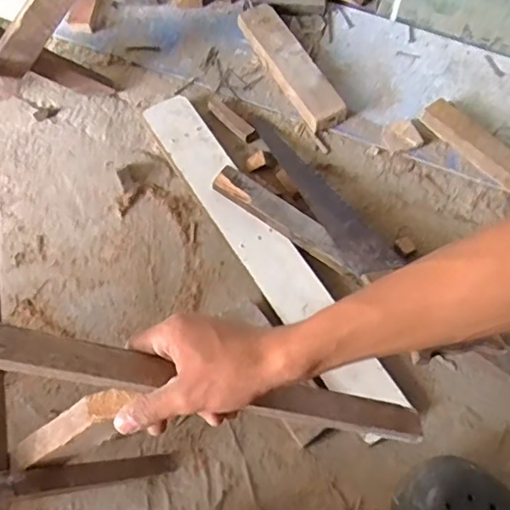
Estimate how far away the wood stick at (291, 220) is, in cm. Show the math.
Edges: (213, 180), (354, 275)
Actual span ~ 20.5 cm
Span in the image = sqrt((354 - 213)**2 + (275 - 180)**2) = 170 px
Focal length ~ 560 px
Distance from the camera = focal length * actual span / span in the image = 560 * 20.5 / 170 = 67.5 cm
